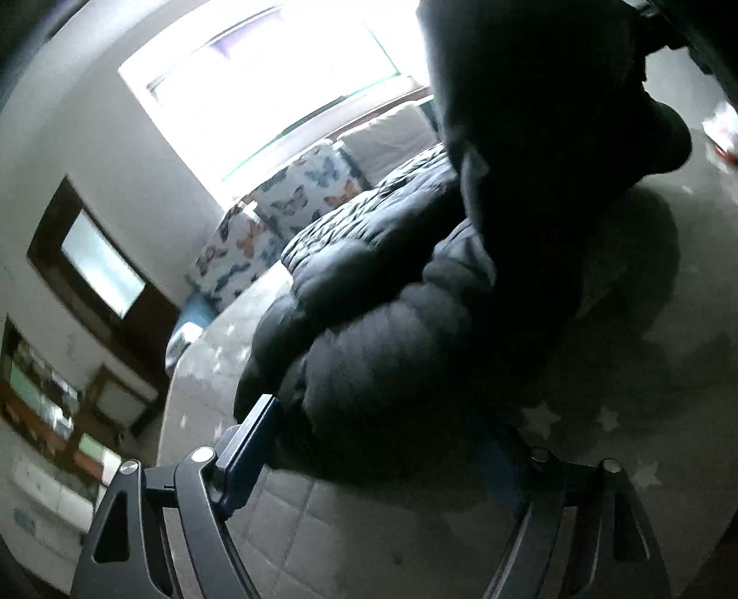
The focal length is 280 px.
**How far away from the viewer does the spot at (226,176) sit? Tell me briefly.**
The depth is 7.3 feet.

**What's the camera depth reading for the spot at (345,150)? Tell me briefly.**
About 5.8 feet.

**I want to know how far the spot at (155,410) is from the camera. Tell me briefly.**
Roughly 7.5 feet from the viewpoint.

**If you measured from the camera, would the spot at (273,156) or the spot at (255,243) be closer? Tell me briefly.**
The spot at (255,243).

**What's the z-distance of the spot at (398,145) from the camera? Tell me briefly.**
About 5.7 feet from the camera.

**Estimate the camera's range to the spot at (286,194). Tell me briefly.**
The spot at (286,194) sits about 5.9 feet away.

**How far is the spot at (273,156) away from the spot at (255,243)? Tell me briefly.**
Around 3.3 feet.

